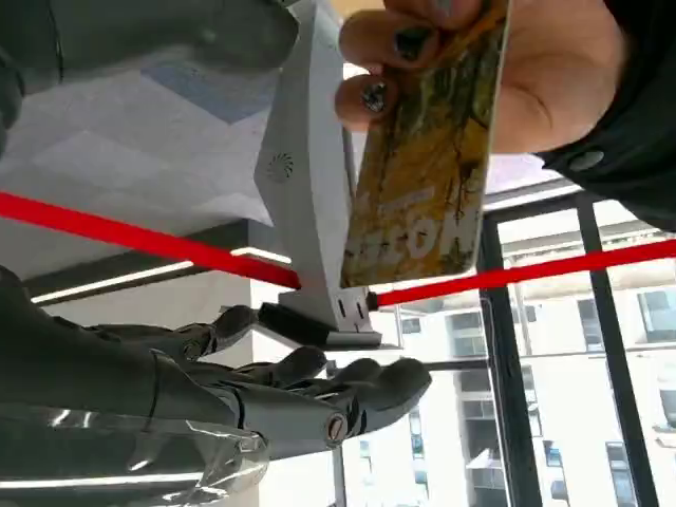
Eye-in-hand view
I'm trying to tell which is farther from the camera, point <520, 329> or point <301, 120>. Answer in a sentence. Looking at point <520, 329> and point <301, 120>, the one further back is point <520, 329>.
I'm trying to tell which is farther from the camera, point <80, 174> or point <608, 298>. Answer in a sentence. Looking at point <80, 174> and point <608, 298>, the one further back is point <608, 298>.
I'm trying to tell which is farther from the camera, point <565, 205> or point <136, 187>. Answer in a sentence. Looking at point <565, 205> and point <136, 187>, the one further back is point <565, 205>.
